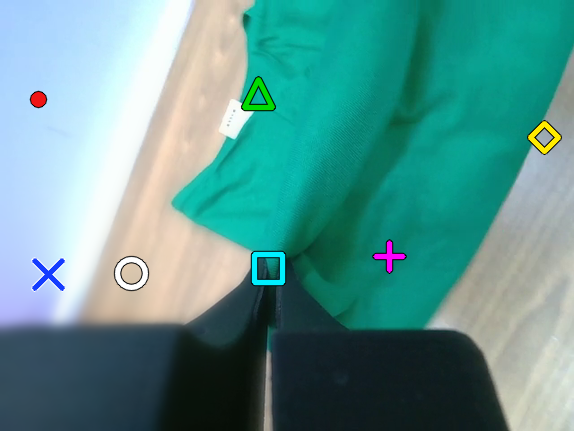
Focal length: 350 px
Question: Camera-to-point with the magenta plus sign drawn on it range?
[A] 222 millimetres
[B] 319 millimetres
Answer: [A] 222 millimetres

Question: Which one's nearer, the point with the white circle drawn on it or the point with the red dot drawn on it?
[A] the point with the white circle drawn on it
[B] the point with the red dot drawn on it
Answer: [B] the point with the red dot drawn on it

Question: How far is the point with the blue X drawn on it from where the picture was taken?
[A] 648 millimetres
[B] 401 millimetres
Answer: [B] 401 millimetres

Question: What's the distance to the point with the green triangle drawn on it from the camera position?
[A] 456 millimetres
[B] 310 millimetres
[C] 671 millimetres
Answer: [B] 310 millimetres

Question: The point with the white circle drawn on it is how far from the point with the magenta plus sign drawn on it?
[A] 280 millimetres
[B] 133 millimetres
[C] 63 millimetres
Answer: [A] 280 millimetres

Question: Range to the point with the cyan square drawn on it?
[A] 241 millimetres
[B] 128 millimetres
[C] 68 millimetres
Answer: [B] 128 millimetres

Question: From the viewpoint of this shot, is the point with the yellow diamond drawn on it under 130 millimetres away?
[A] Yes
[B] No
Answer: [B] No

